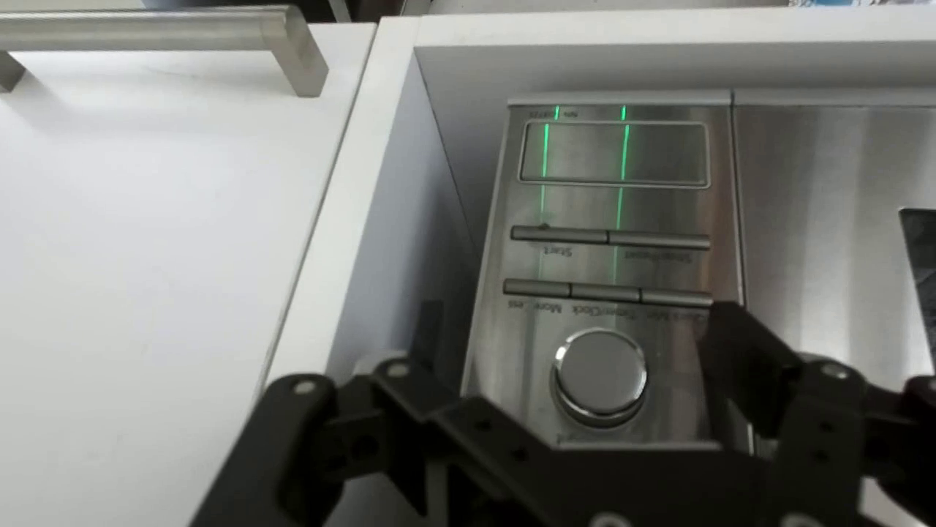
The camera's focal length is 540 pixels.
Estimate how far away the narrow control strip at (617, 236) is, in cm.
19.2
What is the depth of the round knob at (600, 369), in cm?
16.1
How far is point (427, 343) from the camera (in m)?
0.13
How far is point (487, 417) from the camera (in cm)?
9.4
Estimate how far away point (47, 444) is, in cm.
17.8
